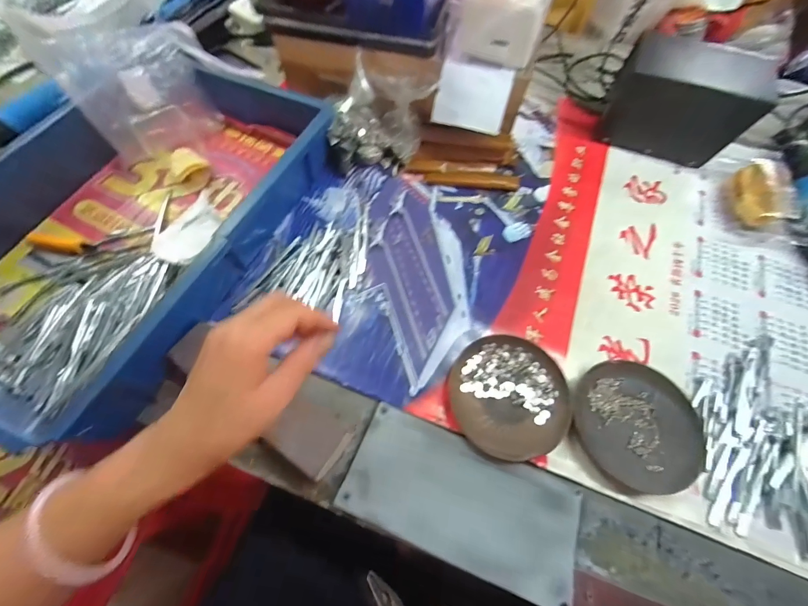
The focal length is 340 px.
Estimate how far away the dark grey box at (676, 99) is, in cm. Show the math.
Endpoints: (622, 67), (772, 109)
Actual span: about 21.1 cm
Apparent span = sqrt((772 - 622)^2 + (109 - 67)^2) = 156 px
Depth = focal length * actual span / apparent span = 340 * 21.1 / 156 = 46.0 cm
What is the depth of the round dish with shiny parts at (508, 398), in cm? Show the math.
Endpoints: (510, 335), (510, 462)
Actual span: about 12.4 cm
Apparent span = 462 - 335 = 127 px
Depth = focal length * actual span / apparent span = 340 * 12.4 / 127 = 33.2 cm
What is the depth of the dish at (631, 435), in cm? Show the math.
Endpoints: (639, 363), (639, 493)
Actual span: about 12.2 cm
Apparent span = 493 - 363 = 130 px
Depth = focal length * actual span / apparent span = 340 * 12.2 / 130 = 31.9 cm
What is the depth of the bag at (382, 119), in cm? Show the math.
Endpoints: (387, 75), (345, 173)
Actual span: about 13.7 cm
Apparent span = sqrt((387 - 345)^2 + (173 - 75)^2) = 107 px
Depth = focal length * actual span / apparent span = 340 * 13.7 / 107 = 43.5 cm
